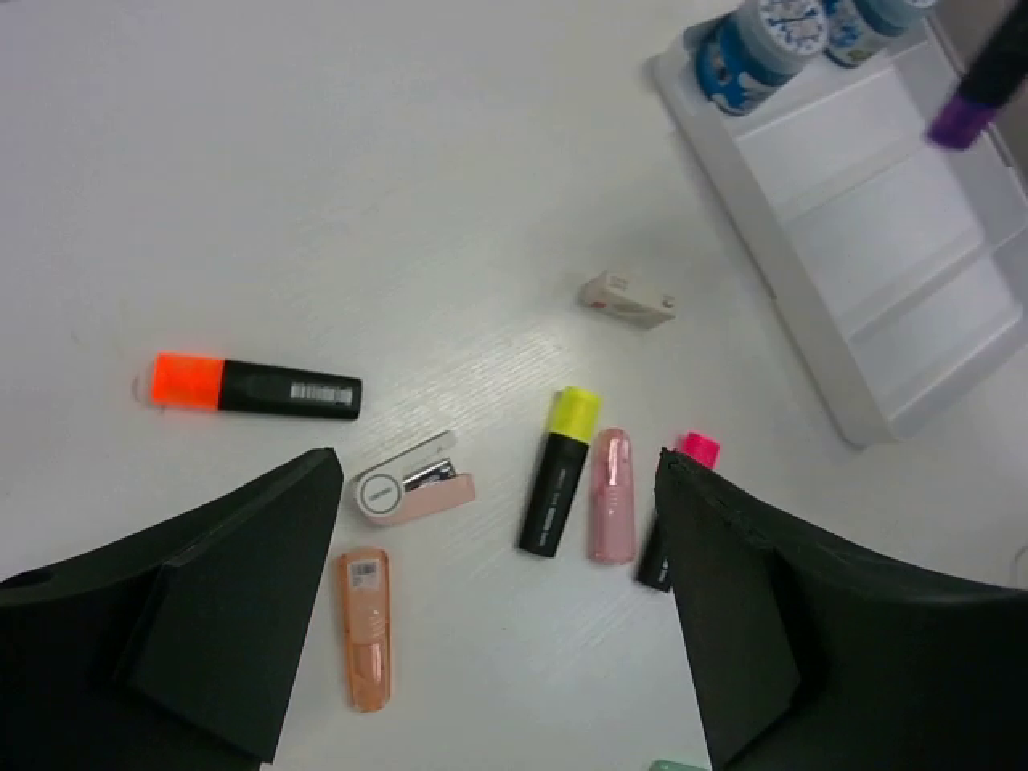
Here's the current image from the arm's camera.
<question>What width must the gripper clear to close on the orange marker located at <187, 381>? (in inches) Just the number.</question>
<answer>1.0</answer>
<question>From this vantage point, how far off is the orange marker located at <187, 381>? (in inches) Just the number.</question>
<answer>12.6</answer>
<question>How much length does the orange marker located at <187, 381> have? (in inches) Just the number.</question>
<answer>4.1</answer>
